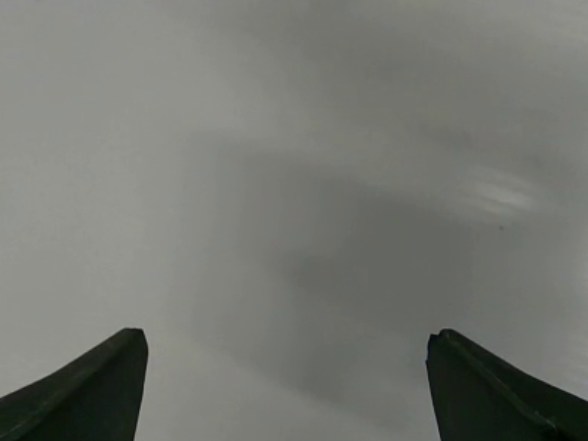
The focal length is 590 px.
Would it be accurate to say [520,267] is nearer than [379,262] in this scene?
Yes

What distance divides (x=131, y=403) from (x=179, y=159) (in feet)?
0.498

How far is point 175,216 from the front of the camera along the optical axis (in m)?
0.270

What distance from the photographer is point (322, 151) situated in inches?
9.46

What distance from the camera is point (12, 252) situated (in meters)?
0.312

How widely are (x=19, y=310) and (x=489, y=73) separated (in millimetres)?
261

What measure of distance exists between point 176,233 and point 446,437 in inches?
6.74

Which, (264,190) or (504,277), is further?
(264,190)

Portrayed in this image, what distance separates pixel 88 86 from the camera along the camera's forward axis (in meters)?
0.285

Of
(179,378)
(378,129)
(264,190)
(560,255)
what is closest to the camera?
(560,255)

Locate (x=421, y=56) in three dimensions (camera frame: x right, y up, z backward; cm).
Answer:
(4.8, 6.1, -22.3)

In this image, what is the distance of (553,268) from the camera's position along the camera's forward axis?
0.208 m

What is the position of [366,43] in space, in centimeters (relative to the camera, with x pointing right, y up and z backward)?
(2.8, 6.8, -23.1)

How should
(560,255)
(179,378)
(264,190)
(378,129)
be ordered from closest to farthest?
(560,255) < (378,129) < (264,190) < (179,378)

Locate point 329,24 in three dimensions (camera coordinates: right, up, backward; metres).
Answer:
(0.014, 0.078, -0.236)

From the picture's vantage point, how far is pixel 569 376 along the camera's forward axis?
0.207 m

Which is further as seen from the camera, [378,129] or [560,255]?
[378,129]

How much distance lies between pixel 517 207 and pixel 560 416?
0.137m

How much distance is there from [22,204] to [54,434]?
24.5 cm

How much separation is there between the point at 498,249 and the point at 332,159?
0.074 meters

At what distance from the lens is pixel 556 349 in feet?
0.684

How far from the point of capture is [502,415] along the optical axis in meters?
0.095

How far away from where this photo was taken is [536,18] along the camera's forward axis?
207 millimetres
